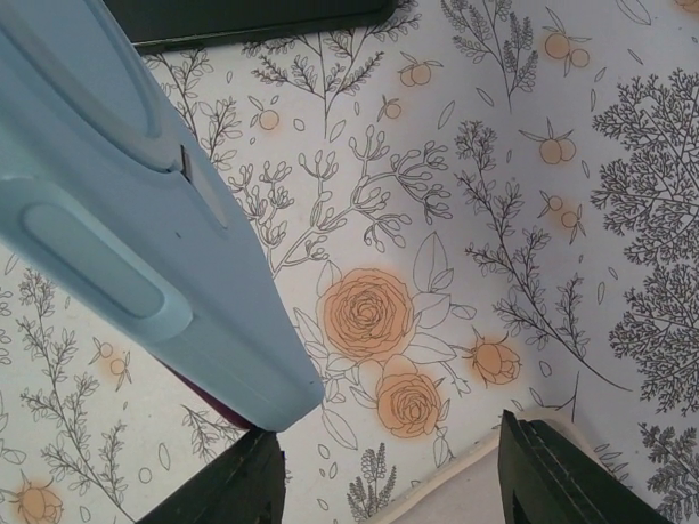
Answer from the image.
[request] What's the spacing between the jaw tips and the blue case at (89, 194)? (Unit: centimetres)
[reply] roughly 6.9 cm
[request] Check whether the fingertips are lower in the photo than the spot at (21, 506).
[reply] no
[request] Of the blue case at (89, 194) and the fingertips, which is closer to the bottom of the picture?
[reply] the fingertips
